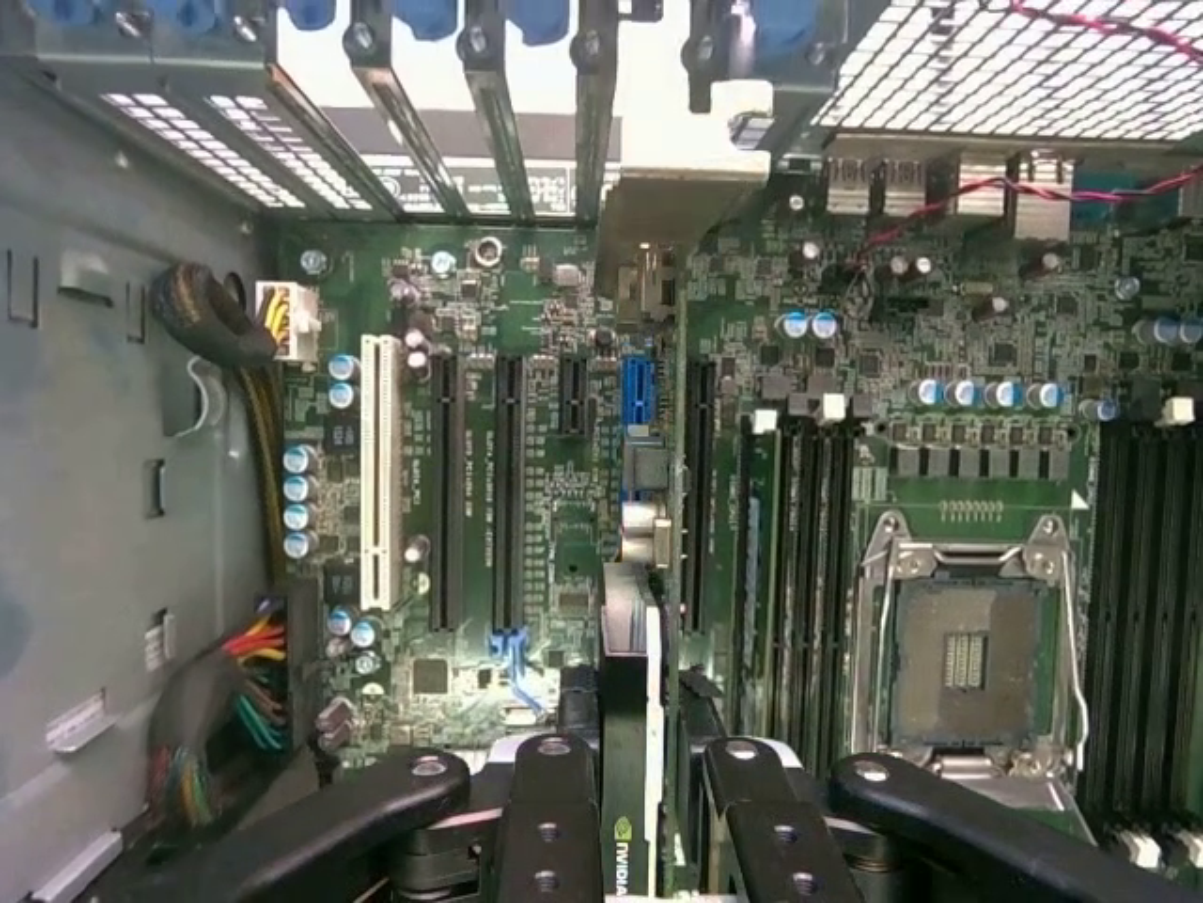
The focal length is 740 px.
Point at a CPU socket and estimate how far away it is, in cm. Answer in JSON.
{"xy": [967, 653], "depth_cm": 25.2}
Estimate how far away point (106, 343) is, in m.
0.163
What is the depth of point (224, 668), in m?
0.194
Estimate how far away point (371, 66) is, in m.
0.132
